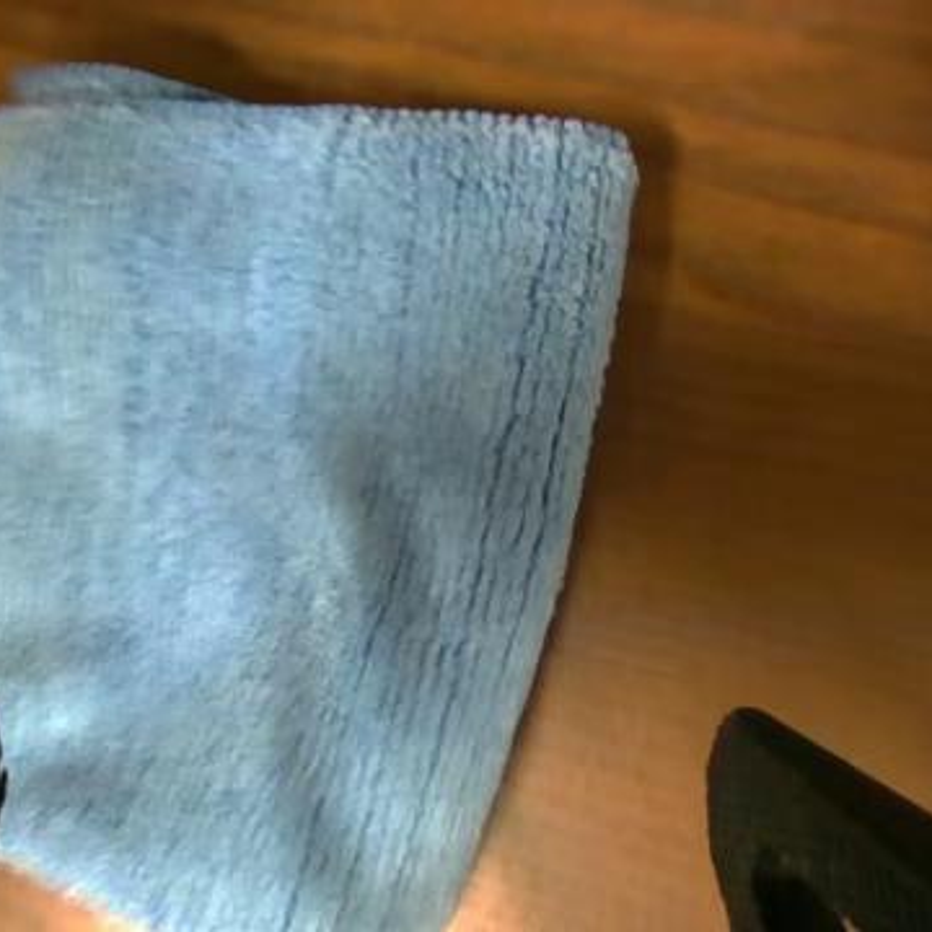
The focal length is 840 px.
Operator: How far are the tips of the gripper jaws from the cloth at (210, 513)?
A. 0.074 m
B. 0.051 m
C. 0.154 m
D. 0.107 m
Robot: A
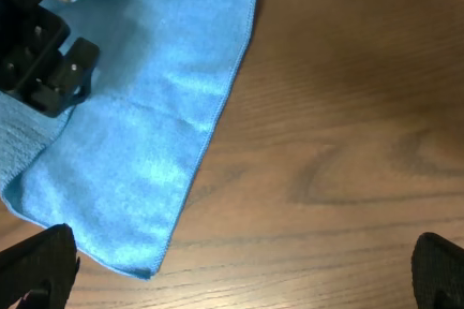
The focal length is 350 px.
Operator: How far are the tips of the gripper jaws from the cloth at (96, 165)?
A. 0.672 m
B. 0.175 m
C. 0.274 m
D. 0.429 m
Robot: C
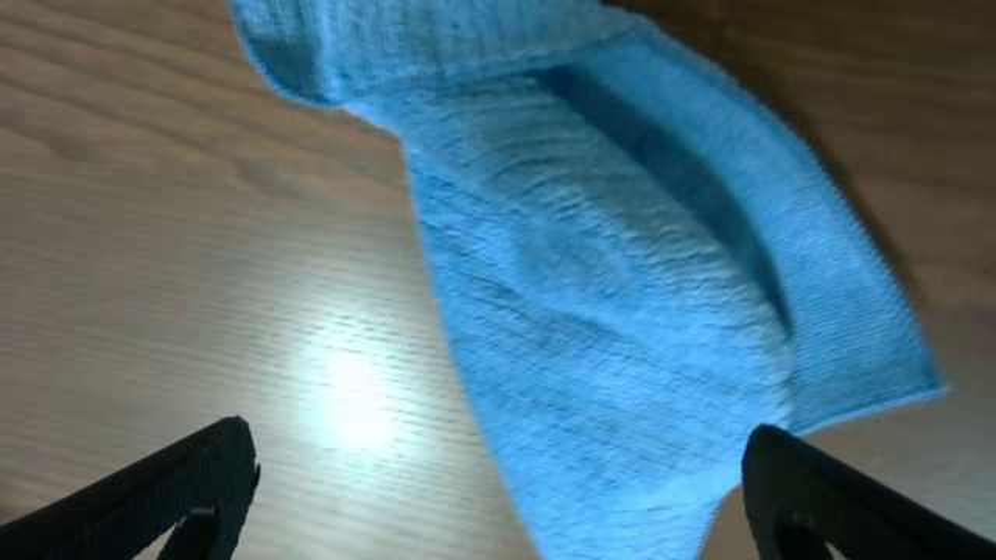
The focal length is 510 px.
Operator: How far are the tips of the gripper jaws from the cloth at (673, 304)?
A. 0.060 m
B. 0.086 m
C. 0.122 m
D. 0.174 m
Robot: C
